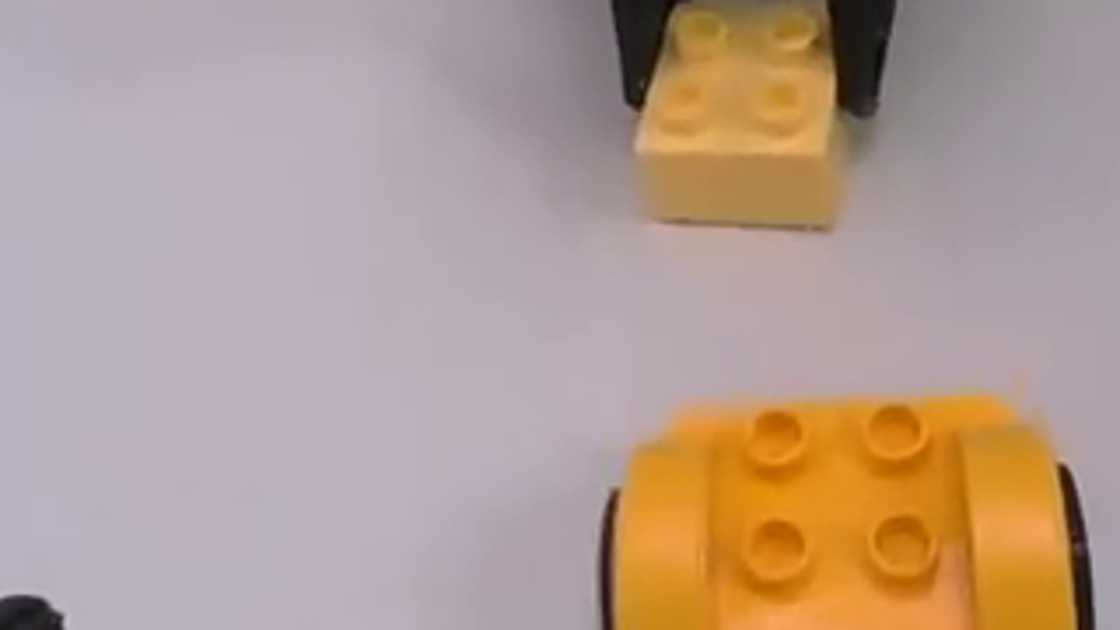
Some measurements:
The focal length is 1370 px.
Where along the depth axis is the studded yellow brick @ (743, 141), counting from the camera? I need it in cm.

about 22.5 centimeters

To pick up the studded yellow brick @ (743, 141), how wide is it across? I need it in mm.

about 32 millimeters

